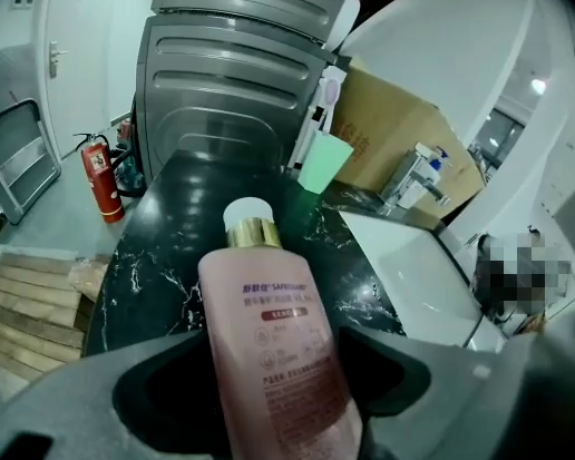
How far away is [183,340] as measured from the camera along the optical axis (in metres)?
0.061

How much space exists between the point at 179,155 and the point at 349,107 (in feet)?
2.057

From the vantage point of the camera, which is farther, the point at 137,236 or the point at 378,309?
the point at 378,309

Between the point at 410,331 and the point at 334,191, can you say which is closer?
the point at 410,331

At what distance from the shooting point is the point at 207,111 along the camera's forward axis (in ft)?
1.347

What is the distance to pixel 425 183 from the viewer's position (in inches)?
12.22

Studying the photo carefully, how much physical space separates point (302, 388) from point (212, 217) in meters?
0.167

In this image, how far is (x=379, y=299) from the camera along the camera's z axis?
0.548 feet

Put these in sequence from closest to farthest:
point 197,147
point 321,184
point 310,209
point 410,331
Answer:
point 410,331
point 310,209
point 321,184
point 197,147

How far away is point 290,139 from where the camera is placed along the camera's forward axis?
1.784ft

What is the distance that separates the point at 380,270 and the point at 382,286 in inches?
1.68

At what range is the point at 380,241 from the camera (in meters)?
0.292

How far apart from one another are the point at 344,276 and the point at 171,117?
1.945ft

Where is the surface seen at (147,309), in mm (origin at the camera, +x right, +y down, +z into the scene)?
(-96, 53, 86)

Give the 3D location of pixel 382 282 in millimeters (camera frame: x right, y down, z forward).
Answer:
(127, 67, 201)

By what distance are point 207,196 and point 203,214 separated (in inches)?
1.37

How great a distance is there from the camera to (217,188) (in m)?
0.212

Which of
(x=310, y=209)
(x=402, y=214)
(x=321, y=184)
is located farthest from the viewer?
(x=402, y=214)

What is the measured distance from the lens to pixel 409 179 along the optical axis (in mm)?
357

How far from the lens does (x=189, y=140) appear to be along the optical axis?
1.488 ft

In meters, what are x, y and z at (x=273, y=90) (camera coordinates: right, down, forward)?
(-0.035, -0.404, 0.416)

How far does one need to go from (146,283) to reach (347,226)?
25.2 centimetres

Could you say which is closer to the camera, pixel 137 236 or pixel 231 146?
pixel 137 236
